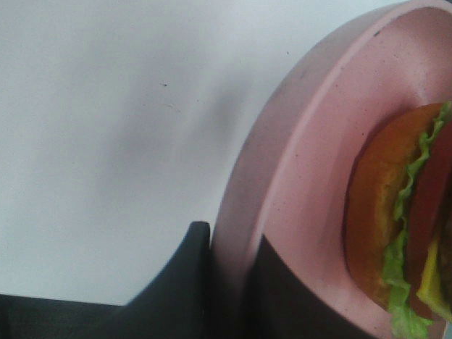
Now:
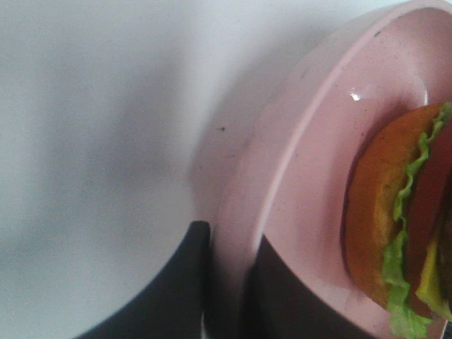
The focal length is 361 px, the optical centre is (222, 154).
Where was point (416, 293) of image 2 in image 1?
moved
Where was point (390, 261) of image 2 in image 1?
moved
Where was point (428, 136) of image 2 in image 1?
moved
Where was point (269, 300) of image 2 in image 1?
on the gripper
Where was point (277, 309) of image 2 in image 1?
on the gripper
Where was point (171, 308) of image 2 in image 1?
on the gripper
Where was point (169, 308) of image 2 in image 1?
on the gripper
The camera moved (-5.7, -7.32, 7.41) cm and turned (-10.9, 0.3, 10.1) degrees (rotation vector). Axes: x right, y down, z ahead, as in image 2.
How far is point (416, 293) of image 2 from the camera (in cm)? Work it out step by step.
Same point in image 1: it moved, so can't triangulate
Estimated depth ≈ 13.9 cm
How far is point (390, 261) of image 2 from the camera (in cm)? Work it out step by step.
Same point in image 1: it moved, so can't triangulate
Estimated depth ≈ 14.4 cm
